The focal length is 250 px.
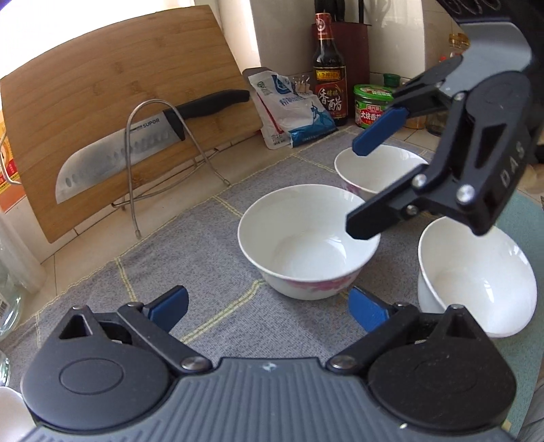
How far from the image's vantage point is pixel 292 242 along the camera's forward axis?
239mm

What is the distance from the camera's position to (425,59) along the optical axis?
1.245 ft

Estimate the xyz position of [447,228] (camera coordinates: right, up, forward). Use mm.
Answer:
(147, 0, 172)

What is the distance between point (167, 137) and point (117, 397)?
31.4 centimetres

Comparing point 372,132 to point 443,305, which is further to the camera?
point 372,132

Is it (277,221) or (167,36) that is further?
(167,36)

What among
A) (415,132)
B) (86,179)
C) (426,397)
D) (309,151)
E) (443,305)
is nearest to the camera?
(426,397)

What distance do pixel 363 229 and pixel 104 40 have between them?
0.39 meters

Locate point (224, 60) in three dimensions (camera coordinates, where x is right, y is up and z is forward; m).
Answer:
(-0.071, 0.264, 0.331)

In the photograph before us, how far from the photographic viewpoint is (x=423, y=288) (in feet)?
0.47

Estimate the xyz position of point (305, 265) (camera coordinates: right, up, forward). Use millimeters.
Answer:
(32, -33, 221)

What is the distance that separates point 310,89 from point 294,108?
9.8 centimetres

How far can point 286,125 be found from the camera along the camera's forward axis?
0.42 meters

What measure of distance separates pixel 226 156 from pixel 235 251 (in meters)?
0.25

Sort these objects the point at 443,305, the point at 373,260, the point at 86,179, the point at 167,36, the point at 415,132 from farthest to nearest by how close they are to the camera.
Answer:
the point at 415,132
the point at 167,36
the point at 86,179
the point at 373,260
the point at 443,305

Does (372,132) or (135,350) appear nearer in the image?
(135,350)

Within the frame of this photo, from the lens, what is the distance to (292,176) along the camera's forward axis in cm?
35.2

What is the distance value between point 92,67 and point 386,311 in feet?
1.31

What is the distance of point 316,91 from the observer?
1.513 ft

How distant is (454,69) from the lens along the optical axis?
4.36 inches

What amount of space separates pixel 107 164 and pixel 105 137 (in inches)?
1.35

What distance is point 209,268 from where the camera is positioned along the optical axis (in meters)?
0.24

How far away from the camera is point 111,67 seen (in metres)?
0.24
